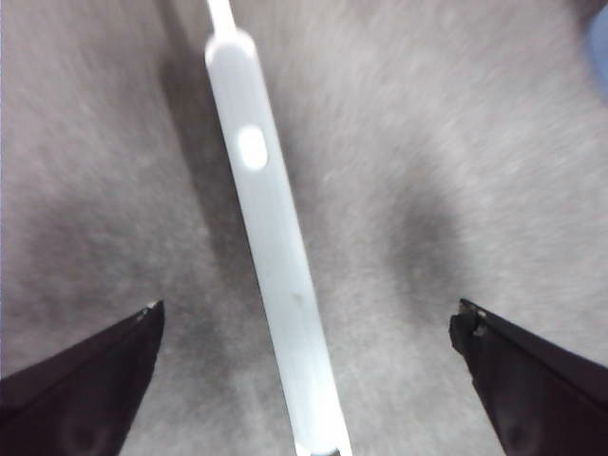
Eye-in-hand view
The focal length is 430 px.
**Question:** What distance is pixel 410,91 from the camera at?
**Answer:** The depth is 19.4 centimeters.

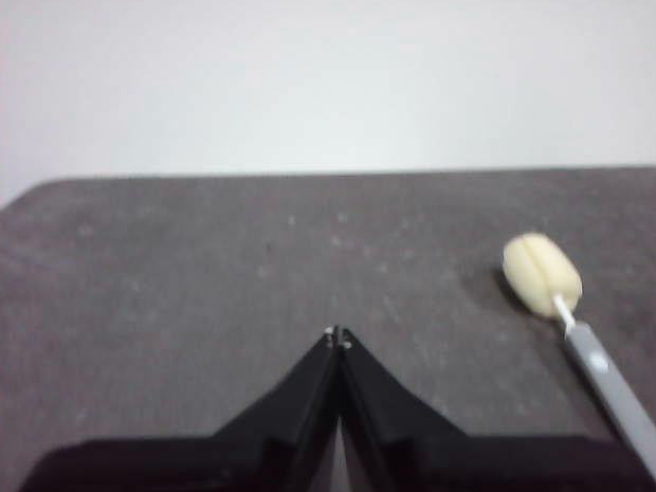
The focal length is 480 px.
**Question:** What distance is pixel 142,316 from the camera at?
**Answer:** The depth is 41.3 centimeters.

